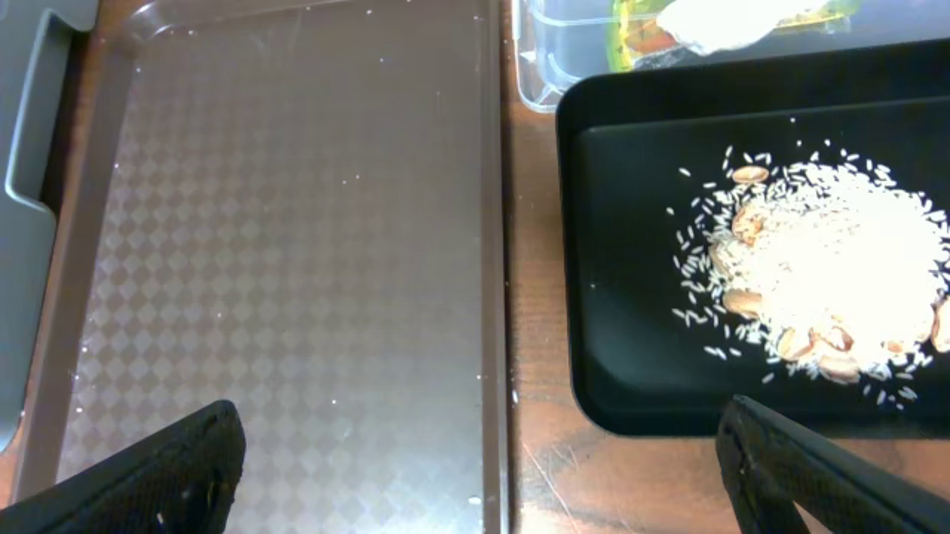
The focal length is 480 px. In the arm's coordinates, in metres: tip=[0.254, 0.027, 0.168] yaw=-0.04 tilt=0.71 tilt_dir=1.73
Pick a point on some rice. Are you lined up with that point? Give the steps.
Rice: at (831, 273)
Spot straight below the gripper: (526, 412)
Gap right in the image ~ 0.162 m
Gap up in the image ~ 0.071 m
Image right, in the arm's axes = (cos(yaw), sin(yaw)) = (cos(-0.04), sin(-0.04)) = (0.999, -0.040)
Image up, in the arm's axes = (-sin(yaw), cos(yaw)) = (0.040, 0.999)
Move = gap right * image right + gap up * image up = 0.162 * (0.999, -0.040) + 0.071 * (0.040, 0.999) = (0.165, 0.064) m
New position = tip + move = (0.254, 0.027) + (0.165, 0.064) = (0.419, 0.091) m
Length of the move = sqrt(0.165**2 + 0.064**2) = 0.177 m
Lined up (within 0.02 m)? 0.177 >= 0.02, so no
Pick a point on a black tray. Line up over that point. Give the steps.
Black tray: at (624, 298)
Spot straight below the gripper: (526, 412)
Gap right in the image ~ 0.057 m
Gap up in the image ~ 0.061 m
Image right, in the arm's axes = (cos(yaw), sin(yaw)) = (cos(-0.04), sin(-0.04)) = (0.999, -0.040)
Image up, in the arm's axes = (-sin(yaw), cos(yaw)) = (0.040, 0.999)
Move = gap right * image right + gap up * image up = 0.057 * (0.999, -0.040) + 0.061 * (0.040, 0.999) = (0.059, 0.059) m
New position = tip + move = (0.254, 0.027) + (0.059, 0.059) = (0.313, 0.086) m
Length of the move = sqrt(0.059**2 + 0.059**2) = 0.083 m
Already lined up (within 0.02 m)? 0.083 >= 0.02, so no
